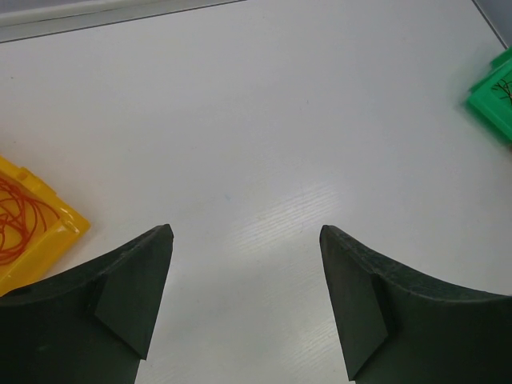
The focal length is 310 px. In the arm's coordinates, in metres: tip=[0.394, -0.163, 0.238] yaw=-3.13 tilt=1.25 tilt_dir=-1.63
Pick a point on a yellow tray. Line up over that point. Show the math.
Yellow tray: pixel (49, 233)
Spot straight below the gripper: (212, 277)
Offset right in the picture ≈ -0.157 m
Offset up in the picture ≈ 0.033 m
Picture right, in the arm's axes = (cos(yaw), sin(yaw)) = (cos(-3.13), sin(-3.13)) = (-1.000, -0.012)
Picture up, in the arm's axes = (-sin(yaw), cos(yaw)) = (0.012, -1.000)
Move = offset right · picture right + offset up · picture up = -0.157 · (-1.000, -0.012) + 0.033 · (0.012, -1.000) = (0.157, -0.031) m
New position = tip + move = (0.394, -0.163) + (0.157, -0.031) = (0.551, -0.194) m
Length of the move = √(0.157² + (-0.031)²) = 0.160 m
Lined up to begin with (within 0.02 m)? 0.160 ≥ 0.02, so no
